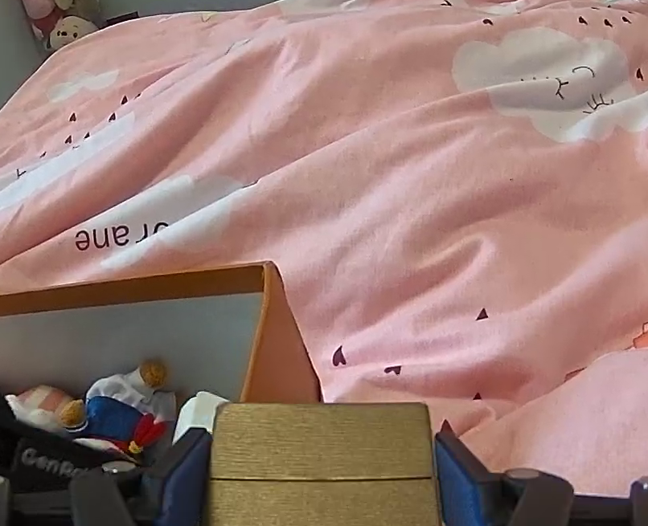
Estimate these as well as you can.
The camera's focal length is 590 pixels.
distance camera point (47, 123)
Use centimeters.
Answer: Point (47, 123) lies at roughly 76.1 centimeters from the camera.
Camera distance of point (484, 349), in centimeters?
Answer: In camera coordinates, point (484, 349) has a depth of 32.3 centimeters.
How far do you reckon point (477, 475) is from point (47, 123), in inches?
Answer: As the crow flies, point (477, 475) to point (47, 123) is 31.8 inches.
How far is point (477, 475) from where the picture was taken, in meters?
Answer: The camera sees point (477, 475) at a depth of 0.106 meters.
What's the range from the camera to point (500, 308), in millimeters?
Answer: The estimated depth of point (500, 308) from the camera is 347 millimeters.
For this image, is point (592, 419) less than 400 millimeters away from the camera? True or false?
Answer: True.
